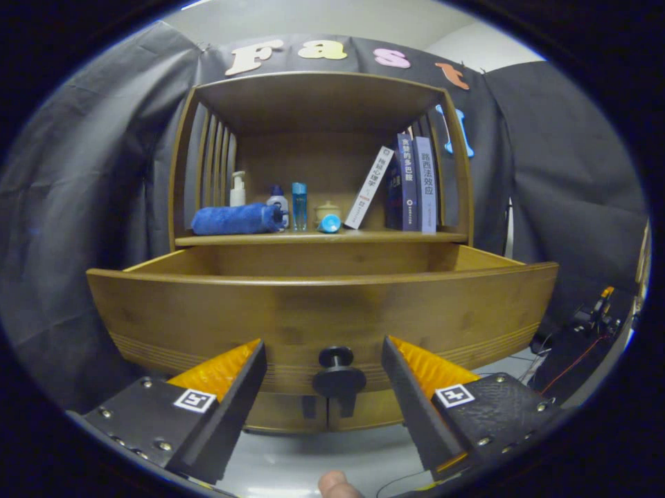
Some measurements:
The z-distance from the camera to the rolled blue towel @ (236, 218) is 37.2 cm.
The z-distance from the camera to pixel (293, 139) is 63.9 cm.
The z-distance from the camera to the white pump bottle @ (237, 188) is 55.1 cm.
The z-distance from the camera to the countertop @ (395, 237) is 35.2 cm.
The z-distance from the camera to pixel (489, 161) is 76.9 cm.
